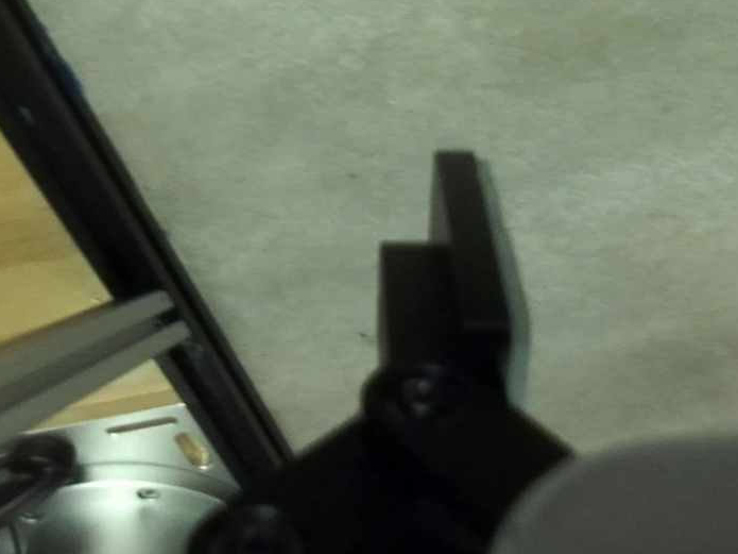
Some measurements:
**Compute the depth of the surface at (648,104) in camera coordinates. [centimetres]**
Maybe 35.6 cm.

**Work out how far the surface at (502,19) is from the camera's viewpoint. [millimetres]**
327 mm, roughly.

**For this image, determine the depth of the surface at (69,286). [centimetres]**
Approximately 41.2 cm.

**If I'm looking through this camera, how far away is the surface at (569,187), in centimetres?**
I'd estimate 38.3 cm.

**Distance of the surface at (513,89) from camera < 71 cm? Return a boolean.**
true

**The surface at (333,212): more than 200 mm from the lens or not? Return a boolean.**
true

